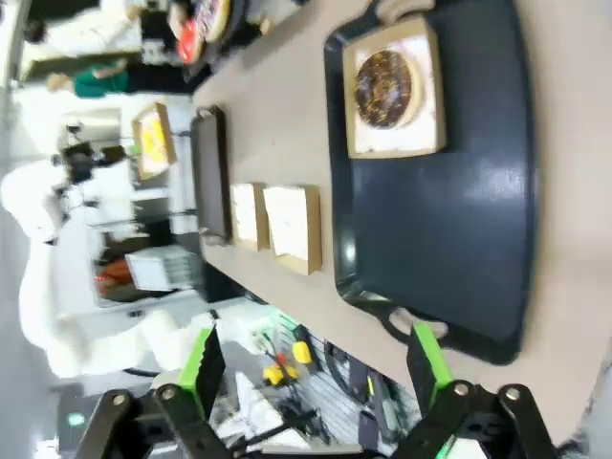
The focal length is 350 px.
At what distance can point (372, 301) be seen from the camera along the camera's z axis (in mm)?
465

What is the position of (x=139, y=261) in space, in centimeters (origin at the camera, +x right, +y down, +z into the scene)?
(-108.2, 15.5, 205.4)

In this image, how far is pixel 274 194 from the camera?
626 millimetres

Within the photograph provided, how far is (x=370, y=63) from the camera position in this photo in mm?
358

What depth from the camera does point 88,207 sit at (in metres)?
3.585

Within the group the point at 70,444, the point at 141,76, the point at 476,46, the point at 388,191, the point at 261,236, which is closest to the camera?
the point at 476,46

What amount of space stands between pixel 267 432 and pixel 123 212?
151.83 inches

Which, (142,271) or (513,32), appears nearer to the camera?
(513,32)

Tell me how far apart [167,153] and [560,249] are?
644mm

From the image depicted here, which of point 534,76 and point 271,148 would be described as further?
point 271,148

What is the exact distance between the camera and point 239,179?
0.820 metres

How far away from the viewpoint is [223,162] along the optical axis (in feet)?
2.901

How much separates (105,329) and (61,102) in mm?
2862

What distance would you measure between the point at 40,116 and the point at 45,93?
301 millimetres

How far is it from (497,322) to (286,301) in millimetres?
465

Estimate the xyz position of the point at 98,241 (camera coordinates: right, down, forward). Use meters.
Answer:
(-2.523, 0.048, 3.666)

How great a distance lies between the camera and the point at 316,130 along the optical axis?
1.750 ft

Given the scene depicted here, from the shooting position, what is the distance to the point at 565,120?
0.227 meters

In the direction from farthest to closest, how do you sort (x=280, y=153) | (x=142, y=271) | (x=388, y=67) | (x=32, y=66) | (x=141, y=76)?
(x=32, y=66) > (x=141, y=76) > (x=142, y=271) > (x=280, y=153) > (x=388, y=67)

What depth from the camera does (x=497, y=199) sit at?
0.975ft

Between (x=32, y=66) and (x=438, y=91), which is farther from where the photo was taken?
(x=32, y=66)

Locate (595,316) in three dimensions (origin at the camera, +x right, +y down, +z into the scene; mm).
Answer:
(257, 70, 227)

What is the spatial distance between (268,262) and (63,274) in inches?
153.69
